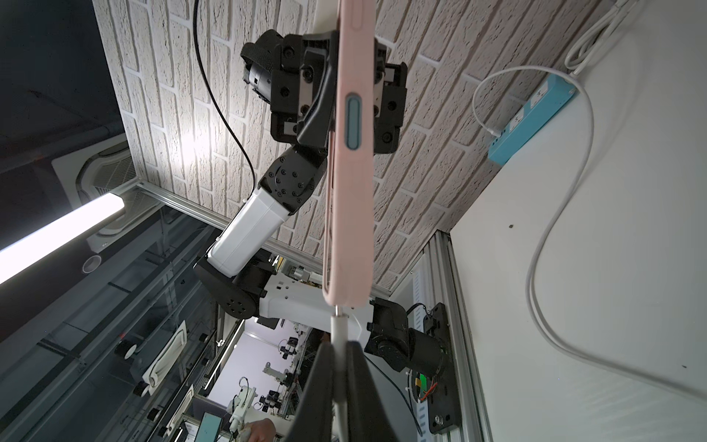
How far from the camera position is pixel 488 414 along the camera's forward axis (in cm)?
32.3

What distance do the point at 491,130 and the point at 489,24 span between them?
6.82 inches

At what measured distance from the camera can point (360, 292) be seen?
0.07 metres

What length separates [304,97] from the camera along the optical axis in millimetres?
165

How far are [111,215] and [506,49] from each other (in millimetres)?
1017

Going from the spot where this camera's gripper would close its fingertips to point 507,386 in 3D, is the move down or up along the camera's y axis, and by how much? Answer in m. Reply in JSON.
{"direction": "down", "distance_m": 0.149}

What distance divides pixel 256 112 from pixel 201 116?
0.16 meters

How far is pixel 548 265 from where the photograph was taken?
1.055 feet

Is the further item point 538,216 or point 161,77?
point 161,77

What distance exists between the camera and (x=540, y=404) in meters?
0.27

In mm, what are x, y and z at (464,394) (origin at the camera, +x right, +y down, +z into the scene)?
(185, 249, 371)

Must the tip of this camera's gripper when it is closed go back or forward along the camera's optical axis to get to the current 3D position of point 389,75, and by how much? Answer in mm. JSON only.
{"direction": "forward", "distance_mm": 112}

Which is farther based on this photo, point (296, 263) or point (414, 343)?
point (296, 263)

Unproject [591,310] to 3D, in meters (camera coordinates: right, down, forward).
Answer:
(0.258, 0.091, 0.255)

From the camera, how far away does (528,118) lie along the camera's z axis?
0.43 meters

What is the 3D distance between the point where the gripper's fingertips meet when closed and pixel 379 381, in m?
0.66

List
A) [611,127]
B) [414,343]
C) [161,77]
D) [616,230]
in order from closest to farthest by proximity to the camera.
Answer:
1. [616,230]
2. [611,127]
3. [414,343]
4. [161,77]

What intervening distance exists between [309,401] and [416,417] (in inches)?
20.22

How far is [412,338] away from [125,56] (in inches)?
34.57

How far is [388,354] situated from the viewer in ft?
1.43

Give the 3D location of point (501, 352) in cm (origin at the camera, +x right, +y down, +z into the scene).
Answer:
(22.0, 17.4, 33.9)

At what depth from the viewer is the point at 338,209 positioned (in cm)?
6.9

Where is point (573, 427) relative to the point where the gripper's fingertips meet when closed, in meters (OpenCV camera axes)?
(0.218, 0.134, 0.138)

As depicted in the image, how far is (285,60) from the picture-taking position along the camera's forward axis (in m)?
0.17

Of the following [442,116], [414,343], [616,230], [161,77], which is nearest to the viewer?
[616,230]

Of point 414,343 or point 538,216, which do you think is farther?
point 414,343

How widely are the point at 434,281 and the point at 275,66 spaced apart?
55.4cm
